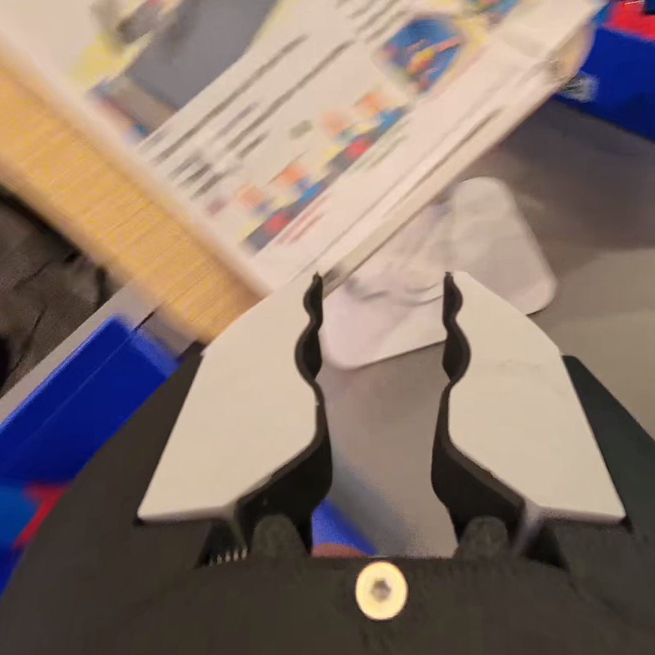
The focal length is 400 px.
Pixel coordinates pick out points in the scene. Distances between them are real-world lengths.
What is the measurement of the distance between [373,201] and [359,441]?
0.221 meters

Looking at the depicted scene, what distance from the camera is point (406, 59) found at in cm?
22.2

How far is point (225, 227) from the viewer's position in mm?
222

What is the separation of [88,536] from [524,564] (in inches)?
2.39

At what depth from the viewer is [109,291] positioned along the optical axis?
1.578 metres

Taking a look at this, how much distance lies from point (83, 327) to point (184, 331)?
0.139 meters

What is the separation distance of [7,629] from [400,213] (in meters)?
0.208

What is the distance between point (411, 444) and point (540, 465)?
0.962 feet

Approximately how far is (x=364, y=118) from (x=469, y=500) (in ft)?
0.703

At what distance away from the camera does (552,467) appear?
64 mm

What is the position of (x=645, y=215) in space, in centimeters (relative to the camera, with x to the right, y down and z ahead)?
(30.5, -10.7, 34.0)

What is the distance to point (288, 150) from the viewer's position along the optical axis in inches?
8.68

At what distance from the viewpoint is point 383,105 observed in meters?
0.223

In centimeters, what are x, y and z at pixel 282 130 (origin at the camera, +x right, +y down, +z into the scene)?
(-2.2, -10.7, 21.9)

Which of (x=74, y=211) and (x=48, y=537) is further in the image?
(x=74, y=211)

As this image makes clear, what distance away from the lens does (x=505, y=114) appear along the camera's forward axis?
0.221m

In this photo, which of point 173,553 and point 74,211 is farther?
point 74,211

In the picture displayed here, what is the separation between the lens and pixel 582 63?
0.357m

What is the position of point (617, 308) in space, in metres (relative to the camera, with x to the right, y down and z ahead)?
(0.258, -0.017, 0.322)

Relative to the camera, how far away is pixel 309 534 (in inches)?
11.30
